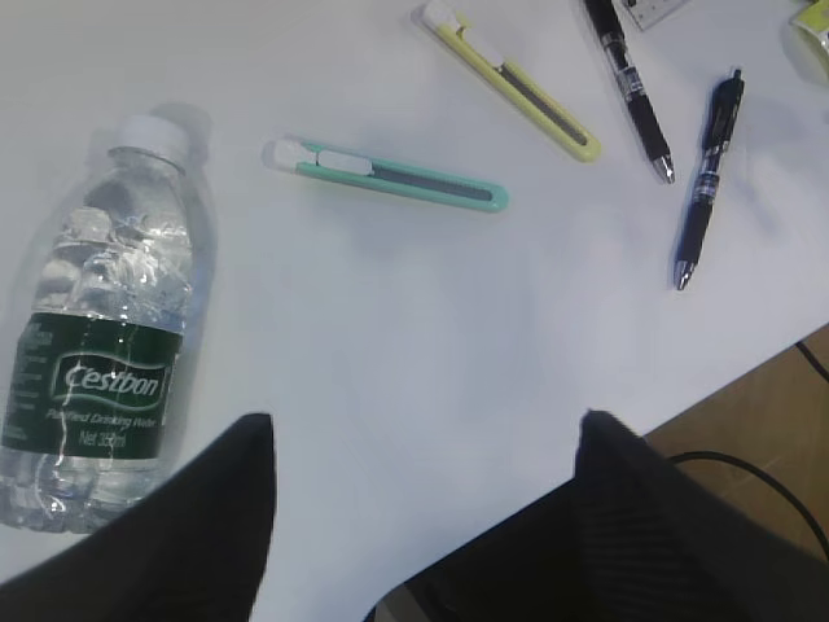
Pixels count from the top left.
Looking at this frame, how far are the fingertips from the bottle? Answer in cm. 18.6 cm
